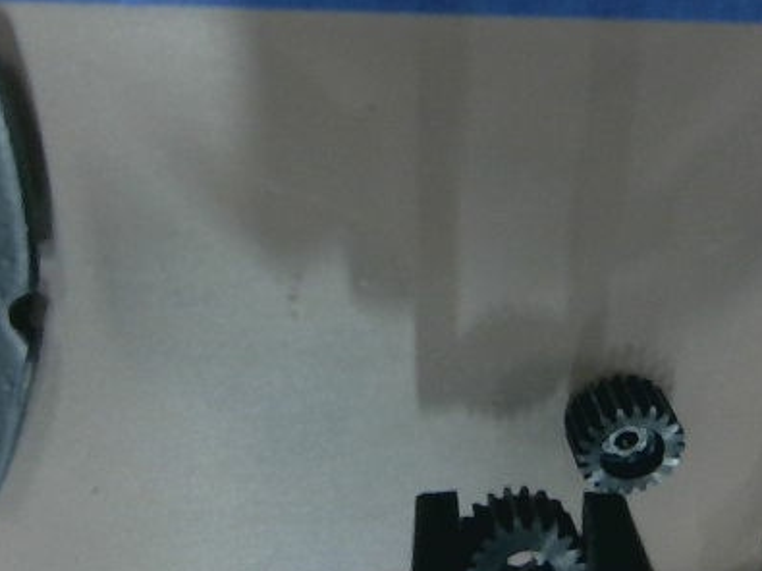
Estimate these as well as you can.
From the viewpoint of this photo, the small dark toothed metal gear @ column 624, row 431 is 17.6 cm away.
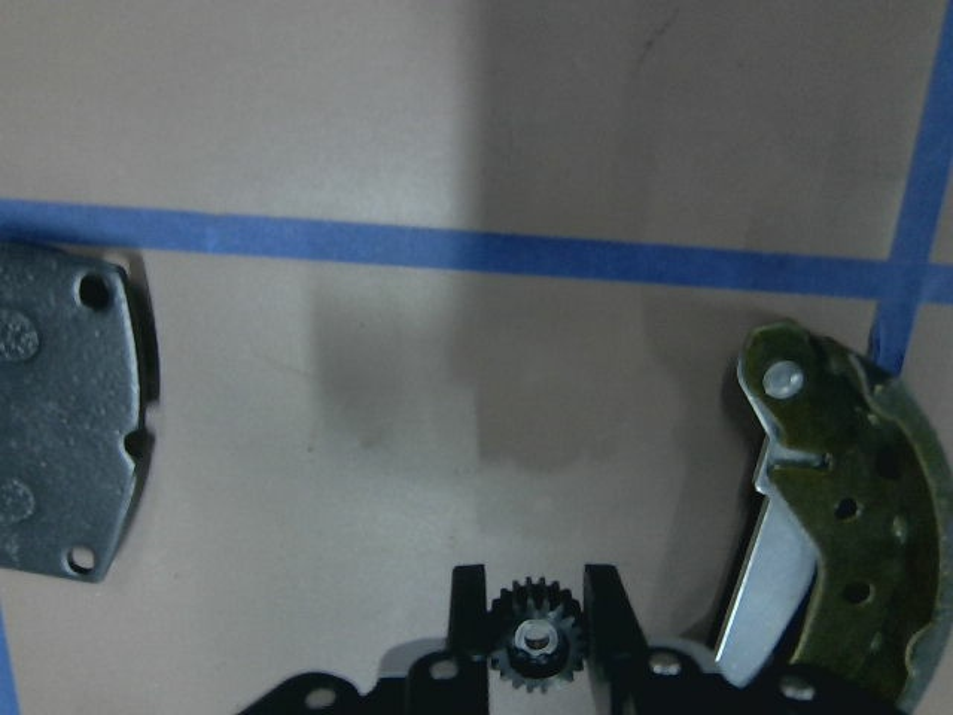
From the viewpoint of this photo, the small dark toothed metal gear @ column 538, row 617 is 14.3 cm away.
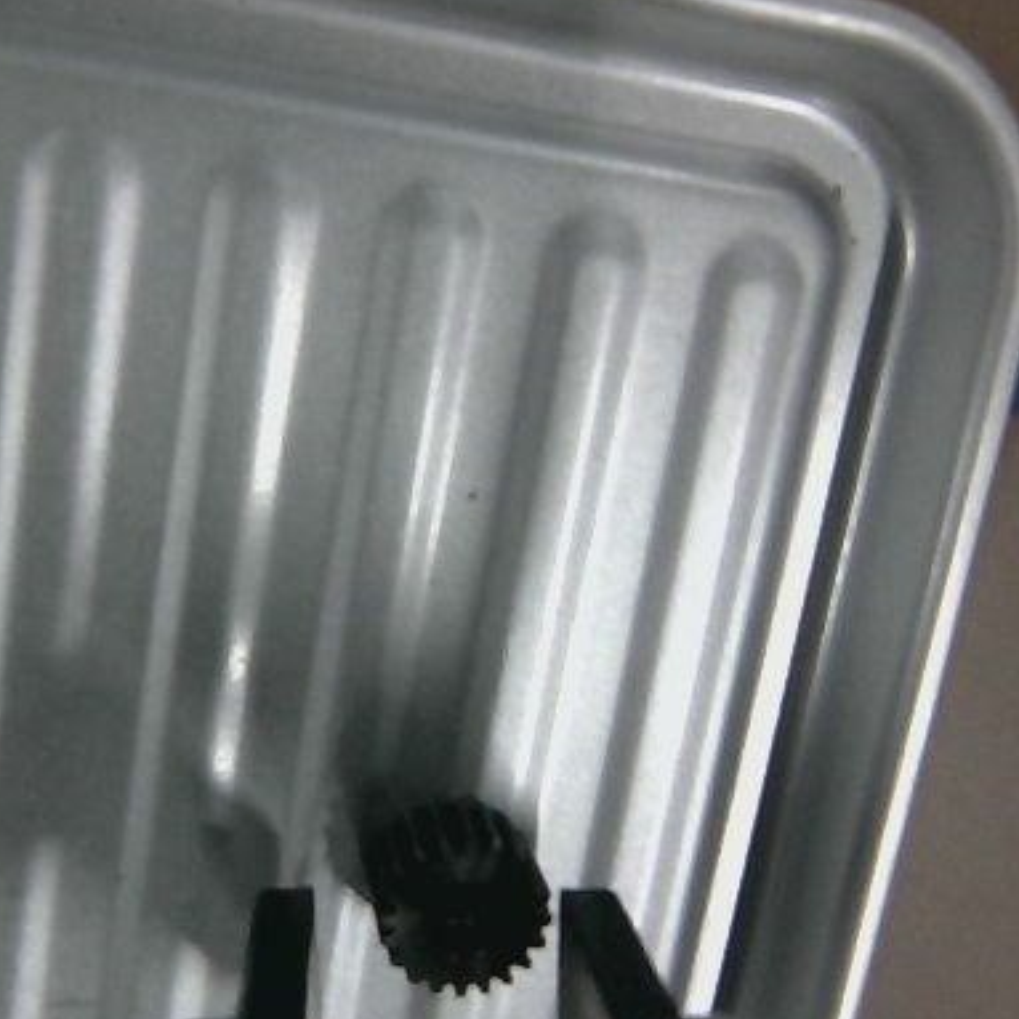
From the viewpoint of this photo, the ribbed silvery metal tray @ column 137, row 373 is 14.4 cm away.
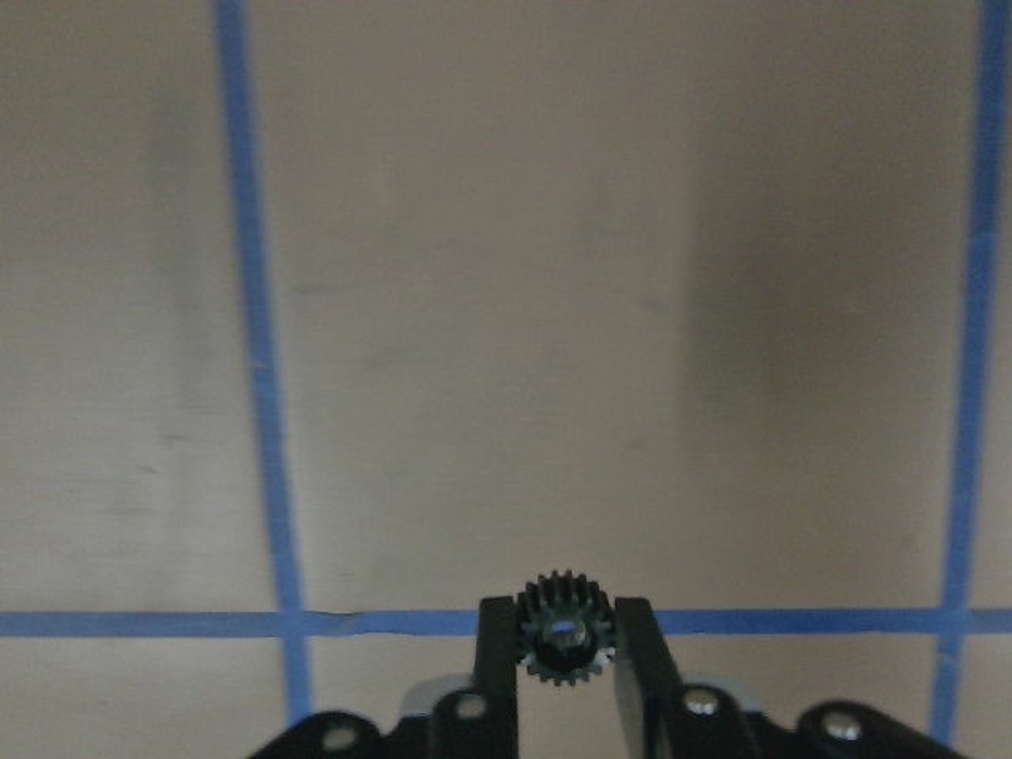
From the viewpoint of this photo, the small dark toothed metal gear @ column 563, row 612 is 15.2 cm away.
